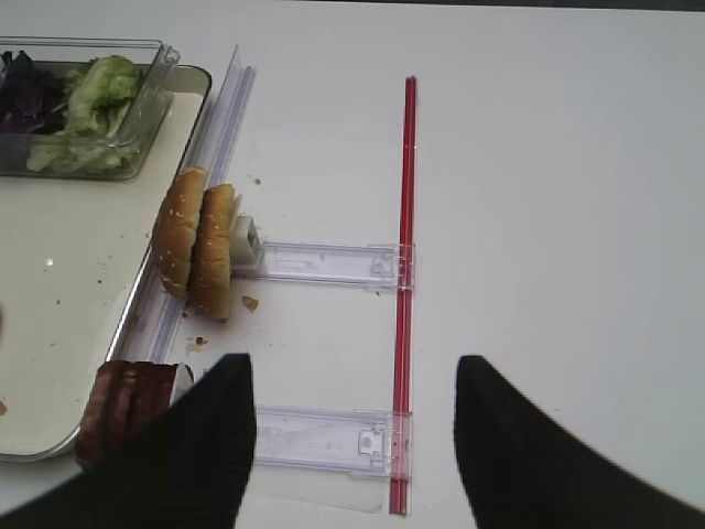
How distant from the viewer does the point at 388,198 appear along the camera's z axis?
1.343 feet

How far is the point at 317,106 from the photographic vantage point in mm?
473

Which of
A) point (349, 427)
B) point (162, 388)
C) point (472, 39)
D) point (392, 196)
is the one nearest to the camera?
point (162, 388)

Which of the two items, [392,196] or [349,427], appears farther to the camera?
[392,196]

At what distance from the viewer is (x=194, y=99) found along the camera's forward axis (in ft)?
1.549

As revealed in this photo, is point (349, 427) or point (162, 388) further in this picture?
point (349, 427)

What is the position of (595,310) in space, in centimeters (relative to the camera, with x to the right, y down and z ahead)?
(15.6, 4.1, 35.3)

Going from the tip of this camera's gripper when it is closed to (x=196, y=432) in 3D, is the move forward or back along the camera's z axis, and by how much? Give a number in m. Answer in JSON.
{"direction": "back", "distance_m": 0.033}

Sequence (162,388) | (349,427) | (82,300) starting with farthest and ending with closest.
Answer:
(82,300), (349,427), (162,388)

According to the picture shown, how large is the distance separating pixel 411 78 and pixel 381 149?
9.8 centimetres

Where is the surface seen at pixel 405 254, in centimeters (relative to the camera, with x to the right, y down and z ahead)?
(3.5, 0.4, 37.8)

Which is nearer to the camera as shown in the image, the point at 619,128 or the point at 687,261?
the point at 687,261

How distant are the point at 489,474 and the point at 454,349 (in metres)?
0.248

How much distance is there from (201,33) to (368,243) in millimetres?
306

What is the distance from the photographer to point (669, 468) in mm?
294

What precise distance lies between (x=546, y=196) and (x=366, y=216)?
13.9 centimetres

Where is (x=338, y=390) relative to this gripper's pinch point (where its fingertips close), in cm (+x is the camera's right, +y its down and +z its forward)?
(-1.0, 5.2, 19.9)

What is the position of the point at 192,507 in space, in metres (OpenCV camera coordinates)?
(-0.025, 0.040, 0.085)

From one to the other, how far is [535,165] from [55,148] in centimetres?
36.4

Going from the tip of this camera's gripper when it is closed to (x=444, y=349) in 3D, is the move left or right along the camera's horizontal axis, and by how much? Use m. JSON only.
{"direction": "right", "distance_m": 0.055}

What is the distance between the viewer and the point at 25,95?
0.420 metres

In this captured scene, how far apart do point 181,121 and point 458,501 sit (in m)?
0.357

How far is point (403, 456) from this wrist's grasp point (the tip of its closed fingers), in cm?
19.7

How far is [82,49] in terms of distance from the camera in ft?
1.501

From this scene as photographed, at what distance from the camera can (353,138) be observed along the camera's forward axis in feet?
1.473

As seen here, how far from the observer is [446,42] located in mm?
532

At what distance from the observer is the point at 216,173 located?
421 mm
